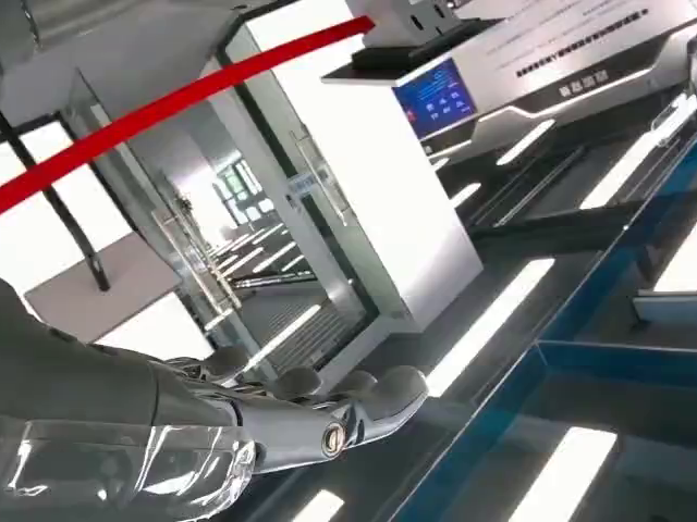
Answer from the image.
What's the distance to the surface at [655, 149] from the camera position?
455 cm
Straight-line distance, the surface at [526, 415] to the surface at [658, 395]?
56 cm
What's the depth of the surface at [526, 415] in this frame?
239 cm
